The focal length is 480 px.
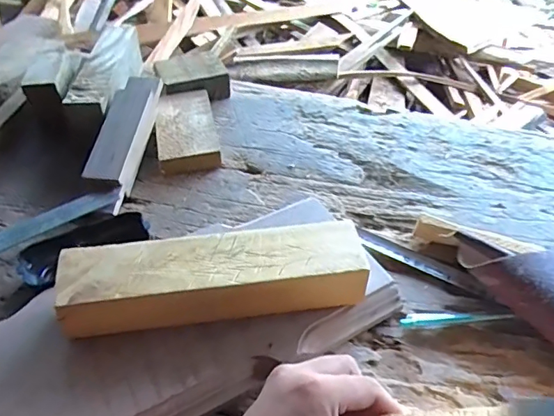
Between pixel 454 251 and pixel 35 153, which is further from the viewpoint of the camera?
pixel 35 153

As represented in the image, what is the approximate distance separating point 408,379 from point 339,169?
0.247 m

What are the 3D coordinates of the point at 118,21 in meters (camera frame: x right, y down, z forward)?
(-0.518, -0.610, 1.569)

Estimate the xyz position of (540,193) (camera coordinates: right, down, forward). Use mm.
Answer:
(277, -15, 515)

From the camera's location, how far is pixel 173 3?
169.5 centimetres

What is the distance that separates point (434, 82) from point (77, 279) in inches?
52.71

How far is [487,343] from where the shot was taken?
385mm

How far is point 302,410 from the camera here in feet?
0.891

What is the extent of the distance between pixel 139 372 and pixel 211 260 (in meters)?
0.093

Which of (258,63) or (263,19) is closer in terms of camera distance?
(258,63)

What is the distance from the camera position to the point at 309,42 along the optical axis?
4.810 ft

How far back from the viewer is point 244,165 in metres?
0.543

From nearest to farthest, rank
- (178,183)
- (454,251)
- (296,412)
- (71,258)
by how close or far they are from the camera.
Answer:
(296,412), (71,258), (454,251), (178,183)

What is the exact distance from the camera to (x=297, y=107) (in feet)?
2.036

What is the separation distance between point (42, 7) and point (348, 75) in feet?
3.061

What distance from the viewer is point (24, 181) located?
0.509m

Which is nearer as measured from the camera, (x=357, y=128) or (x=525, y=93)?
(x=357, y=128)

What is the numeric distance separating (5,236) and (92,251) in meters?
0.146

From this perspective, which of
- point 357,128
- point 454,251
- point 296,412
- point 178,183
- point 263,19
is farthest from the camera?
point 263,19

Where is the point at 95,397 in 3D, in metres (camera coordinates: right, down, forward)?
(-0.124, 0.129, 0.327)

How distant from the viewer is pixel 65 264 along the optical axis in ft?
1.145

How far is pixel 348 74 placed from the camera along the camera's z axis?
4.558ft

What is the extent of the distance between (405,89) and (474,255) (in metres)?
1.105
